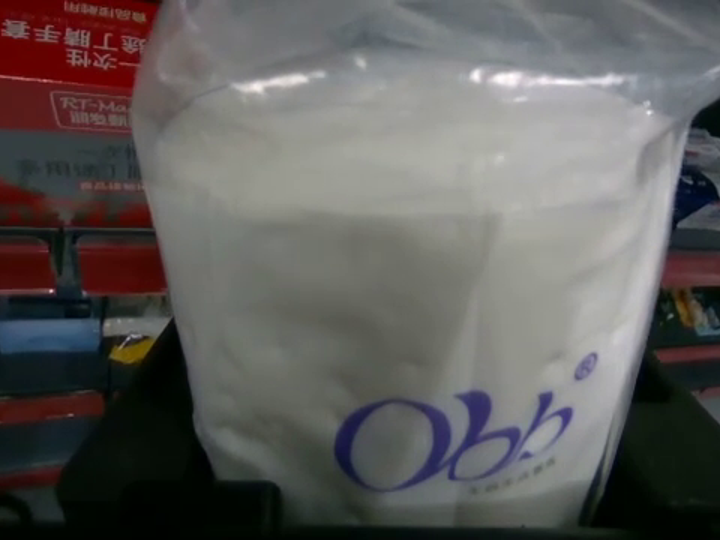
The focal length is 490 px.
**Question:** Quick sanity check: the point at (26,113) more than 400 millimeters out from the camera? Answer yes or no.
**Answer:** no

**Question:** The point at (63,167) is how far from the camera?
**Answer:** That's 261 millimeters.

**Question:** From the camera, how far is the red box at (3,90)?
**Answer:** Close to 214 millimeters.

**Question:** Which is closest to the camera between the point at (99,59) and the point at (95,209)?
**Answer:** The point at (99,59), by the look of it.

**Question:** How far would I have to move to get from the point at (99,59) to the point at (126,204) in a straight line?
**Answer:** approx 94 millimeters

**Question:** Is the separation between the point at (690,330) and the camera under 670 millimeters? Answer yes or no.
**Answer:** no

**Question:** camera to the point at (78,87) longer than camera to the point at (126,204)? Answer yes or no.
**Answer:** no

